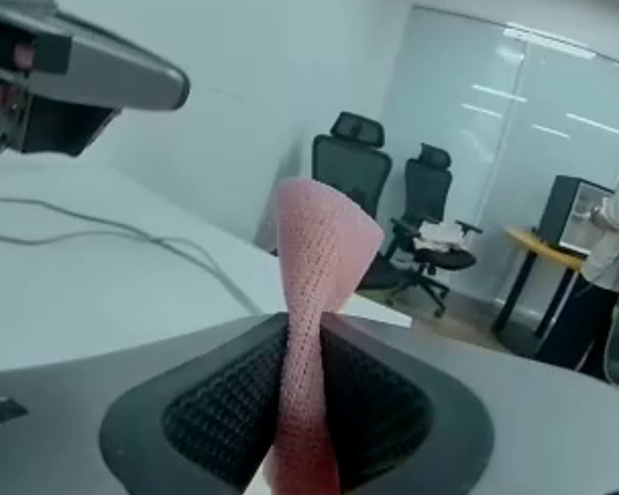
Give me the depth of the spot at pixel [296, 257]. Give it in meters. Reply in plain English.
From the viewpoint of this photo, the spot at pixel [296, 257] is 0.12 m away.
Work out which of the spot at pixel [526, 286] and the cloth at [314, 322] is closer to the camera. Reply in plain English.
Of the two, the spot at pixel [526, 286] and the cloth at [314, 322], the one nearest the camera is the cloth at [314, 322].
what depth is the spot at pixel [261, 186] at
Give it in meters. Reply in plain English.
From the viewpoint of this photo, the spot at pixel [261, 186] is 1.71 m away.
